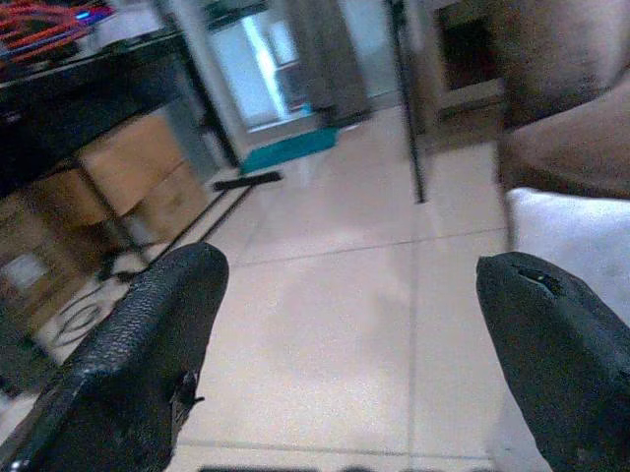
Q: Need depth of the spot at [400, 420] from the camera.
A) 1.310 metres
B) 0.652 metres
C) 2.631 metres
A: B)
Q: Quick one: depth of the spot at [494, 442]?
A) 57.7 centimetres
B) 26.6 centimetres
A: A)
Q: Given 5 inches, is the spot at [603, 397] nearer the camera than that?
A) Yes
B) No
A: A)
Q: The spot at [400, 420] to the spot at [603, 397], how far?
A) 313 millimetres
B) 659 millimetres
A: B)
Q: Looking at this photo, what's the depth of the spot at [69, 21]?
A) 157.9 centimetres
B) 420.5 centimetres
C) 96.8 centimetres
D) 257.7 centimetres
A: C)
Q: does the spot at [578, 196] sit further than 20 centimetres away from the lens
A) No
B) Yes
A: B)
